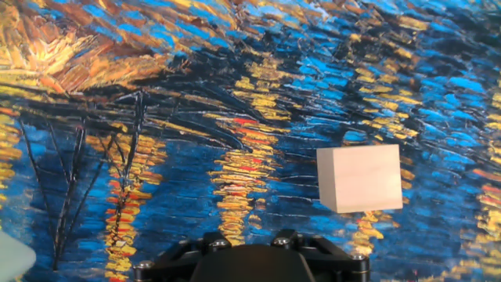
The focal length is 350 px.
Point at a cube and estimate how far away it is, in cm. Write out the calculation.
Position in the image: (358, 168)
Edge pixels: (319, 181), (400, 175)
Size in the image = √((400 - 319)² + (181 - 175)²) = 81 px
True size ≈ 7.8 cm
Depth = focal length × true size / size in the image = 350 × 7.8 / 81 = 33.7 cm
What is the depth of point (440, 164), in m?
0.39
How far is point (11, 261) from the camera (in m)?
0.24
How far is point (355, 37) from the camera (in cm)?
38.4
